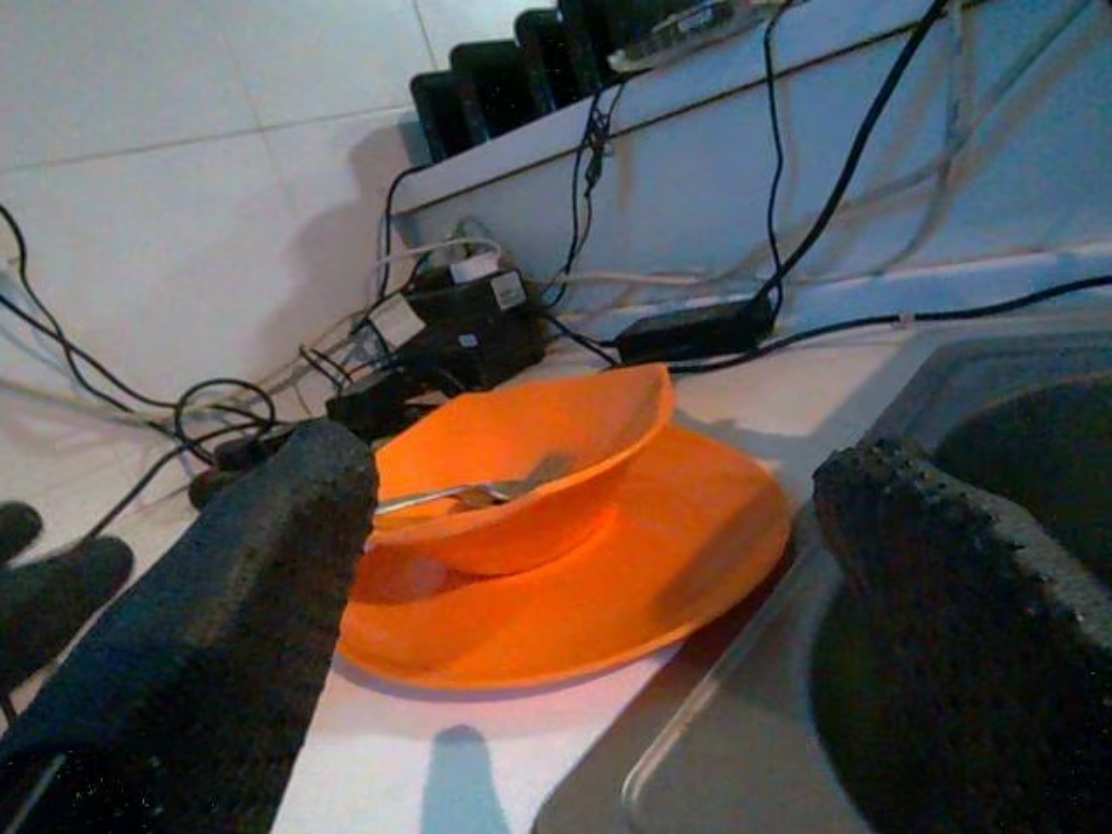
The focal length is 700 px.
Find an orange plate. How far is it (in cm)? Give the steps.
Position in the image: (697, 534)
Edge pixels: (357, 664), (779, 489)
Size in pixels = √((779 − 357)² + (664 − 489)²) = 457 px
Actual size ≈ 20.5 cm
Distance = focal length × actual size / size in pixels = 700 × 20.5 / 457 = 31.4 cm
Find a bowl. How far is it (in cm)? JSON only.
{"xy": [588, 424], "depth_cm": 40.6}
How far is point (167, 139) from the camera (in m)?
0.71
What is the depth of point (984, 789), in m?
0.07
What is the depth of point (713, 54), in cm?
51.4
